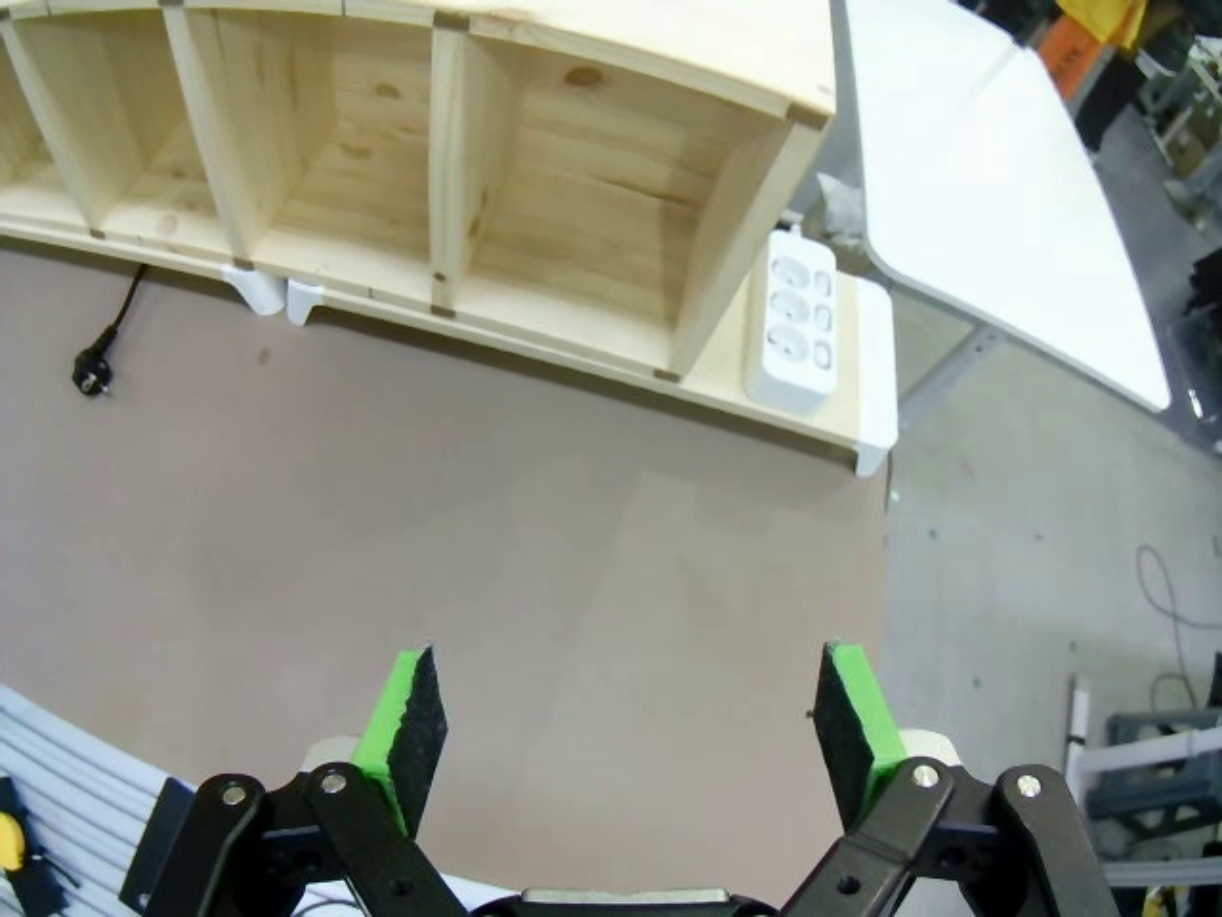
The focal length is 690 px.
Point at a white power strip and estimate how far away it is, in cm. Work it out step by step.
Pixel: (791, 310)
Edges: (747, 321), (837, 321)
Apparent size = 837 - 747 = 90 px
Actual size ≈ 8.1 cm
Depth = focal length × actual size / apparent size = 690 × 8.1 / 90 = 62.1 cm
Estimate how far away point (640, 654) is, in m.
0.523
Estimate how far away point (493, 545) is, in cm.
53.3
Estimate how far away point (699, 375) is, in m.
0.571
